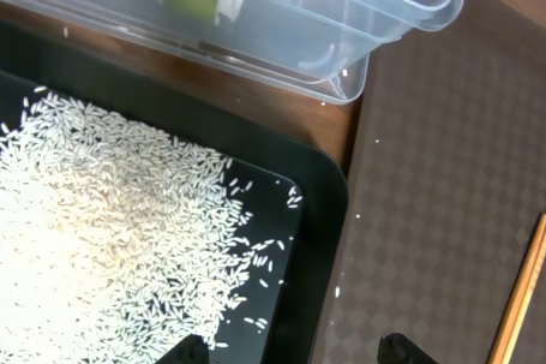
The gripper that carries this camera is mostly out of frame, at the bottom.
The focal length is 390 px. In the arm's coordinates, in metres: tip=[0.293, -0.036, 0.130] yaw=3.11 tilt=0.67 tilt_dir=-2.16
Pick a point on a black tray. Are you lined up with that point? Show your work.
Black tray: pixel (22, 59)
Where the gripper would land, going straight down: (193, 298)
Gap right in the image: about -0.088 m
Gap up in the image: about 0.117 m
Image right, in the arm's axes = (cos(yaw), sin(yaw)) = (cos(3.11), sin(3.11)) = (-1.000, 0.032)
Image up, in the arm's axes = (-sin(yaw), cos(yaw)) = (-0.032, -1.000)
Move = gap right * image right + gap up * image up = -0.088 * (-1.000, 0.032) + 0.117 * (-0.032, -1.000) = (0.084, -0.120) m
Target = tip + move = (0.293, -0.036) + (0.084, -0.120) = (0.377, -0.156) m
Length of the move = sqrt(0.084^2 + (-0.120)^2) = 0.146 m
Lined up (within 0.02 m)? 0.146 >= 0.02, so no
